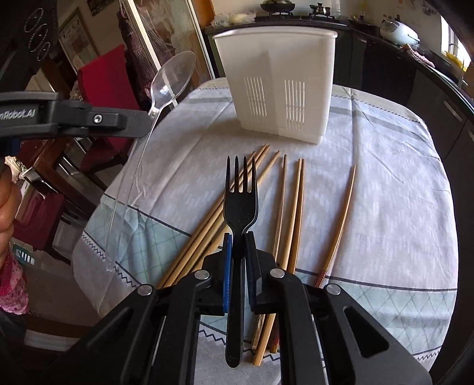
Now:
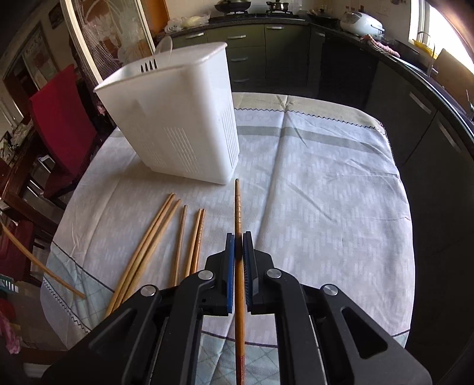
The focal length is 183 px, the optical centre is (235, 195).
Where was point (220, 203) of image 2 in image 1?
[316, 156]
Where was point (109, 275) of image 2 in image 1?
[190, 219]
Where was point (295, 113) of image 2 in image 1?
[359, 101]
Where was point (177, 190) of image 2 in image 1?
[273, 145]
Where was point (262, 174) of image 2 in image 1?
[346, 141]
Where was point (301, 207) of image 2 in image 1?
[378, 167]
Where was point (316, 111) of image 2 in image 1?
[375, 103]
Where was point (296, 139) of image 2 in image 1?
[365, 120]
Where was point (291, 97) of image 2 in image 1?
[354, 90]
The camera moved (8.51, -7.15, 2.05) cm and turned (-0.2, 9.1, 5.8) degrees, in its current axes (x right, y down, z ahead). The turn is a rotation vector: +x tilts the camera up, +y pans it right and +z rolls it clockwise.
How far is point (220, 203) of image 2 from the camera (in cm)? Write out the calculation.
In image 1: (316, 156)
Lens distortion: too large to triangulate
Estimated depth ~ 22.2 cm
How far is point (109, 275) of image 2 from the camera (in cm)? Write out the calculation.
In image 1: (190, 219)
Lens distortion: too large to triangulate
Estimated depth ~ 18.5 cm
